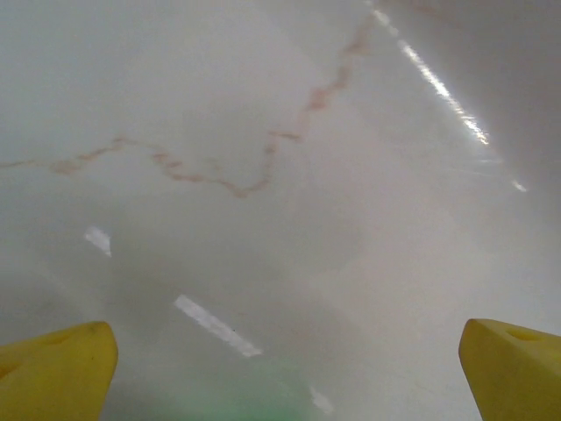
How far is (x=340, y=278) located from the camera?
13.9cm

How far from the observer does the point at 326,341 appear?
145 mm

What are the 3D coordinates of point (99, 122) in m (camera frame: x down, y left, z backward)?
(-0.029, 0.060, -0.114)

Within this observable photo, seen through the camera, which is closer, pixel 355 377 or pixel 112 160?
pixel 112 160

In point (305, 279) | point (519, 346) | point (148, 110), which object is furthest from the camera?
point (305, 279)

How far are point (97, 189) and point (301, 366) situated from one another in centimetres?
10.6

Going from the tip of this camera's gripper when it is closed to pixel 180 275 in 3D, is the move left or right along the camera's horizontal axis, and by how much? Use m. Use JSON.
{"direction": "left", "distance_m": 0.039}

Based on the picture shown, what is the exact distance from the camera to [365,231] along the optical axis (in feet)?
0.447

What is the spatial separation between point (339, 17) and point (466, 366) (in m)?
0.115

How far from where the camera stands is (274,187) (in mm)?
127

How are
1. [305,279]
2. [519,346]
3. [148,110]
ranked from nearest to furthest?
[519,346] < [148,110] < [305,279]

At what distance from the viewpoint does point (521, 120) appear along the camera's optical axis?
0.137m

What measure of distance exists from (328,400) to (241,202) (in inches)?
3.83

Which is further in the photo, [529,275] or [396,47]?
[529,275]

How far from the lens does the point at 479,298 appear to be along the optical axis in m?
0.152

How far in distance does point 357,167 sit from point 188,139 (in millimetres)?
63

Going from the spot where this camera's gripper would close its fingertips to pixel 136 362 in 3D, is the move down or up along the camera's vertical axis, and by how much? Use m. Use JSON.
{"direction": "down", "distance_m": 0.025}

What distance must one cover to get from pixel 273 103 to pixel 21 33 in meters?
0.081

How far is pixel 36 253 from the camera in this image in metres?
0.119

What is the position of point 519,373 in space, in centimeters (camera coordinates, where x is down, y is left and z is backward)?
(3.4, -5.0, -7.2)

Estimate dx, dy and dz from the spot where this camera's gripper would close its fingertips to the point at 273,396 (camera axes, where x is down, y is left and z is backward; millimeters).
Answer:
(45, 5, -53)

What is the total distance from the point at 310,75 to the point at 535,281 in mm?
136

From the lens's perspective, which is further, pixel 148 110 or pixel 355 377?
pixel 355 377

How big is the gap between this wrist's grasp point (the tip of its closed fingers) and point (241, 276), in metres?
0.044

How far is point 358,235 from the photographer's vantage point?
136mm

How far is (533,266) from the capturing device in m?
0.152

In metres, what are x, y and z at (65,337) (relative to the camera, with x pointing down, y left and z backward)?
(0.030, 0.051, -0.081)
